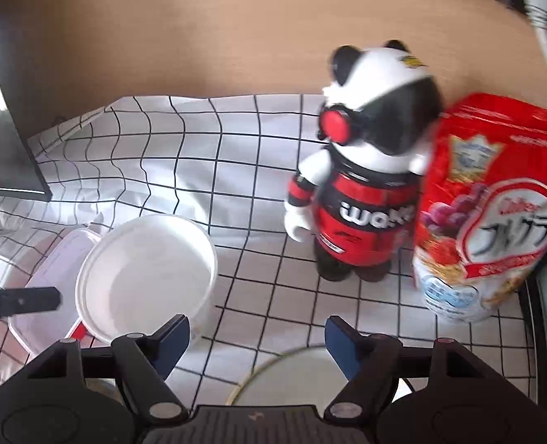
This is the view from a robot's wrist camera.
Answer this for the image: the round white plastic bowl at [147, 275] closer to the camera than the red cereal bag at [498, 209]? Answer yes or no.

no

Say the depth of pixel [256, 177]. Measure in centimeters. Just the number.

36.0

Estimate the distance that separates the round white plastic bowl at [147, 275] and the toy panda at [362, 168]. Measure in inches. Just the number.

10.2

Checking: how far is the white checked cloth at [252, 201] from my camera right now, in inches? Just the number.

14.3

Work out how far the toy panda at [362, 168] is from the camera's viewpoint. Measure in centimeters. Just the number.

21.6

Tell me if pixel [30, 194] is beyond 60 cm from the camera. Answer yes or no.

no

